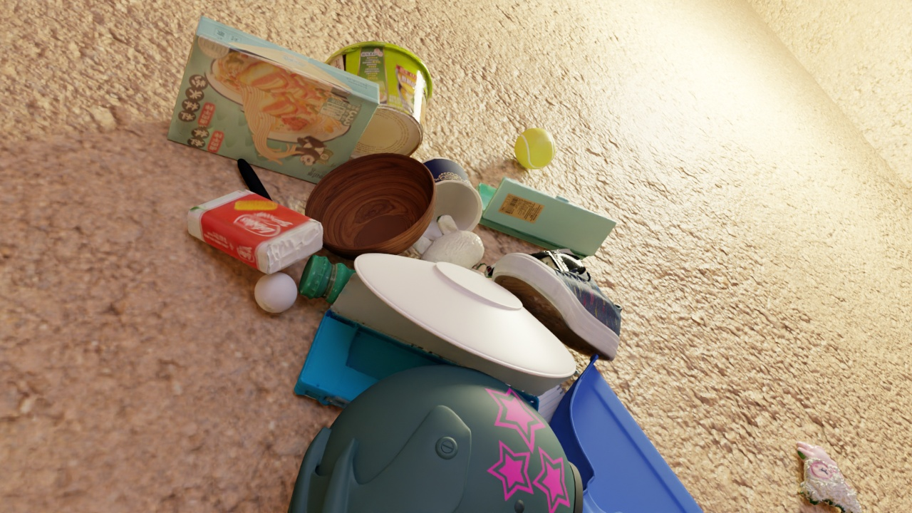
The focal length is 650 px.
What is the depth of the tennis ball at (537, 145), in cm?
103.1
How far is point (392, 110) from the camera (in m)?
0.776
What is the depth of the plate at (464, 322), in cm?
61.6
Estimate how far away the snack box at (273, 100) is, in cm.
72.0
